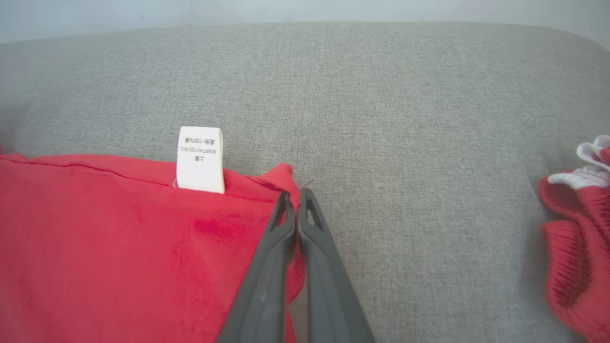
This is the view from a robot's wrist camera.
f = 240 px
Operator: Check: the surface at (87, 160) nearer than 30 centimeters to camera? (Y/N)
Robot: Y.
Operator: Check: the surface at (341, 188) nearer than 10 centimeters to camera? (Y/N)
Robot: N.
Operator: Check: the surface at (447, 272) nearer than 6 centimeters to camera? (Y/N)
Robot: N.
